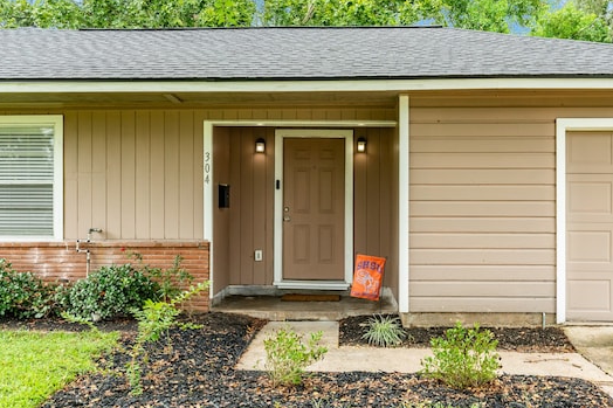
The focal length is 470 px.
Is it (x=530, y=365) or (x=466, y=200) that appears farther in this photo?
(x=466, y=200)

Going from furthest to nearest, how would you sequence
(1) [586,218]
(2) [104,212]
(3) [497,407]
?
1. (2) [104,212]
2. (1) [586,218]
3. (3) [497,407]

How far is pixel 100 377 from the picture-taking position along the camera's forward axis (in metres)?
3.39

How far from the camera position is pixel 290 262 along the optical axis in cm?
636

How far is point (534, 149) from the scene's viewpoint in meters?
4.62

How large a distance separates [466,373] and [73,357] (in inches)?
119

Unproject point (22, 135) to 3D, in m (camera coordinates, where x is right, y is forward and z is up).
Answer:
(-3.31, 5.64, 0.81)

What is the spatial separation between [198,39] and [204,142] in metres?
2.12

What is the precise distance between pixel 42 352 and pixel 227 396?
74.0 inches

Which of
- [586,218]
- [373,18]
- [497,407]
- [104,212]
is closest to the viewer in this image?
[497,407]

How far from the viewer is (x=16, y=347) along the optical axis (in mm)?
4063

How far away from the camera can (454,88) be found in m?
4.35

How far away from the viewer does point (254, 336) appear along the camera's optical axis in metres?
4.61

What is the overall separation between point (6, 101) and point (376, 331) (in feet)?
15.8

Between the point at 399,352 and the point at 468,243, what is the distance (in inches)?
53.3

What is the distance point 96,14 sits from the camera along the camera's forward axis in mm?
13261

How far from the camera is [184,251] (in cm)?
534

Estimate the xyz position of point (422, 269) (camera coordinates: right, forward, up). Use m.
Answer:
(1.18, 4.68, -0.67)

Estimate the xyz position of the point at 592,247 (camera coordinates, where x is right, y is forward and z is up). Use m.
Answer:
(2.93, 4.63, -0.44)

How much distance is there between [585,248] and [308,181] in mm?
3390

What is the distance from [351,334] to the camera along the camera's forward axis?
457 centimetres

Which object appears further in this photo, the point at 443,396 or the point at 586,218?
the point at 586,218

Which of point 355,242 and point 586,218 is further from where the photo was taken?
point 355,242
